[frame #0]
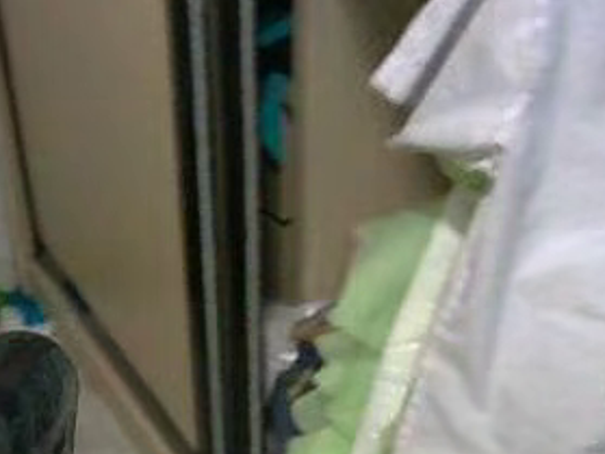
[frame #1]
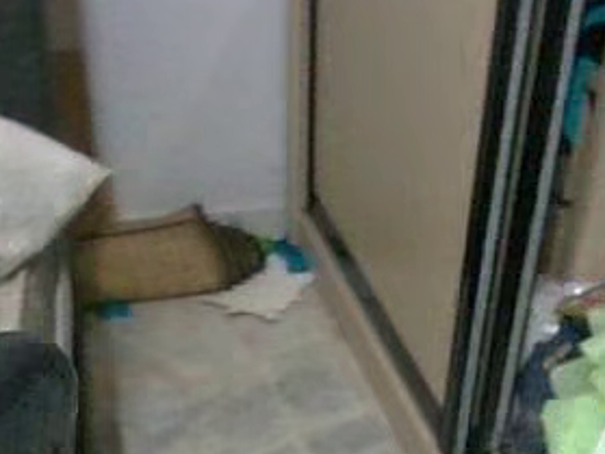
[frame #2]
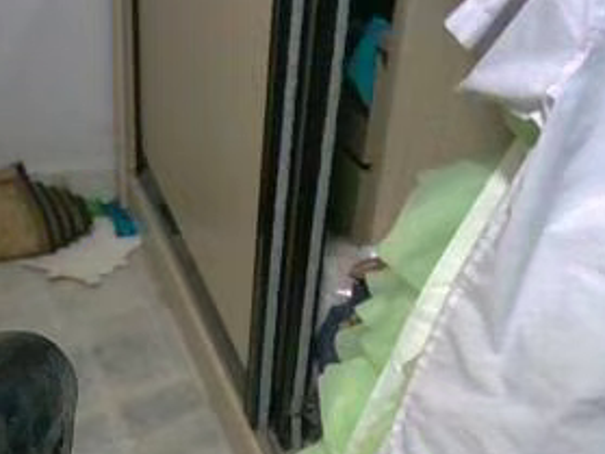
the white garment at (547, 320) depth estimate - 0.610 metres.
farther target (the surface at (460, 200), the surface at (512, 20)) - The surface at (460, 200).
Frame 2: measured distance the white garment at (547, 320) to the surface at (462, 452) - 0.113 metres.
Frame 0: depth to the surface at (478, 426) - 0.601 metres.
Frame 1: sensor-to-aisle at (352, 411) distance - 1.389 metres.
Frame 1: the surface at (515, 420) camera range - 1.041 metres.
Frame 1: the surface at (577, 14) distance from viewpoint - 0.879 metres.
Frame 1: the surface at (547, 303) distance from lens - 1.045 metres.
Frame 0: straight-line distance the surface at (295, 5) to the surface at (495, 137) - 0.436 metres.
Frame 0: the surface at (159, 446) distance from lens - 1.198 metres.
